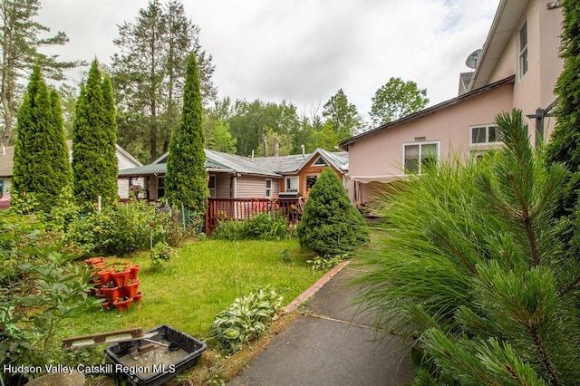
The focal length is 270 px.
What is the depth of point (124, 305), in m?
3.488
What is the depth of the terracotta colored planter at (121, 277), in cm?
351.0
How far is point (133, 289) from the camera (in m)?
3.559
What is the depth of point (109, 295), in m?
3.467
